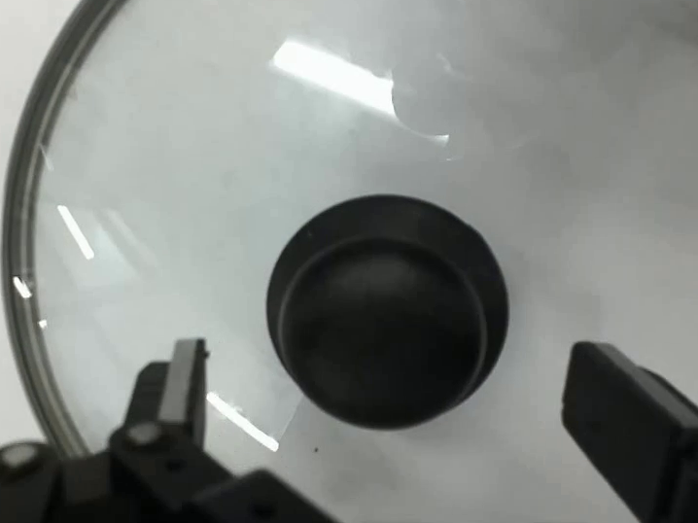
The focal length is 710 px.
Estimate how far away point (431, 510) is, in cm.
22.6
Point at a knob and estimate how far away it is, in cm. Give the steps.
Location: (380, 317)
Edges: (282, 362), (493, 257)
Size in the image = sqrt((493 - 282)^2 + (362 - 257)^2) = 236 px
Physical size ≈ 5.7 cm
Depth = focal length * physical size / size in the image = 710 * 5.7 / 236 = 17.1 cm
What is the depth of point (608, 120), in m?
0.19
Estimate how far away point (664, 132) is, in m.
0.19
